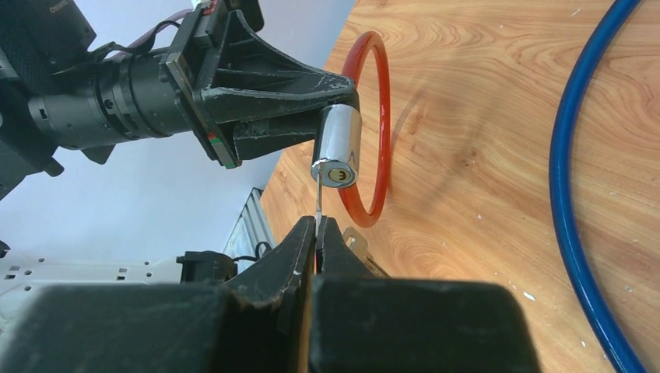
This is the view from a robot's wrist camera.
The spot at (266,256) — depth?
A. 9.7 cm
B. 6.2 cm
A
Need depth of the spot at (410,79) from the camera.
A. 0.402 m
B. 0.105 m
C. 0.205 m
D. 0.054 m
A
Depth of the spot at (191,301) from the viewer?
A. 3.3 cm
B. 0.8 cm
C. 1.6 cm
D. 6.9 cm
A
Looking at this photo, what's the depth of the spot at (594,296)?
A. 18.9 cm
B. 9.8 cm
A
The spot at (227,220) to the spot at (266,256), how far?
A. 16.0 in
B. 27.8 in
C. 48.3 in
B
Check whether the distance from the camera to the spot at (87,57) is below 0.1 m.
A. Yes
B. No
B
